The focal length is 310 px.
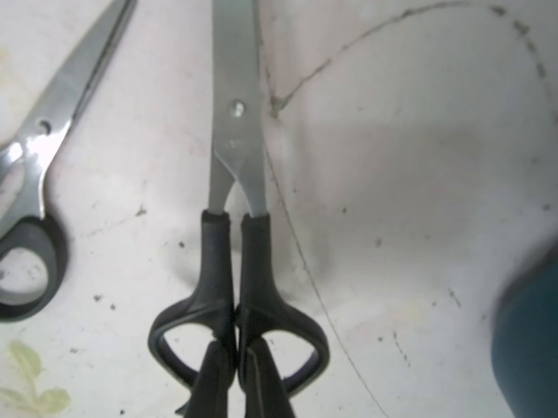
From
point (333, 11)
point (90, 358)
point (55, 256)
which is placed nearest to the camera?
point (333, 11)

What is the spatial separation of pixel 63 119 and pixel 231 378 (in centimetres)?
8.2

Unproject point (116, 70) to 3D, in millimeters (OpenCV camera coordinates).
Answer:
(-41, -32, 71)

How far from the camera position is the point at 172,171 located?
0.09 meters

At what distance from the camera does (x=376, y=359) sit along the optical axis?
13.7 cm

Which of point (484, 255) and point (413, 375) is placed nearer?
point (484, 255)

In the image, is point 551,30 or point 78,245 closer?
point 551,30

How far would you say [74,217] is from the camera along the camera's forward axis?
9.3 cm

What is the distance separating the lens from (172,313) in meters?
0.09

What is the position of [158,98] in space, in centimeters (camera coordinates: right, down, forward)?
(-3.1, -2.7, 7.6)

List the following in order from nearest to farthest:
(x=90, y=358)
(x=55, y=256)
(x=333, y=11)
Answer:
1. (x=333, y=11)
2. (x=55, y=256)
3. (x=90, y=358)

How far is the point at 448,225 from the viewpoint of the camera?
0.10m

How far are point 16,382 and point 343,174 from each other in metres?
0.17

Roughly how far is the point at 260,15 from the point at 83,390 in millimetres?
165

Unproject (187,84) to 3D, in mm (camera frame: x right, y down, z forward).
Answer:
(-23, -29, 75)

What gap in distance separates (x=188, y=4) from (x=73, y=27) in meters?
0.03

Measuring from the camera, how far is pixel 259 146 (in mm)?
74

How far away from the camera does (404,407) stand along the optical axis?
156mm

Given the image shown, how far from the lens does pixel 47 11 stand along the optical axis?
0.205 ft

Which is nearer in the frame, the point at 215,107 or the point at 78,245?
the point at 215,107

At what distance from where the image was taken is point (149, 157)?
0.08 meters

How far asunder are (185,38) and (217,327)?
0.232 ft

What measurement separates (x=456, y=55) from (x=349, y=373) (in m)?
0.12
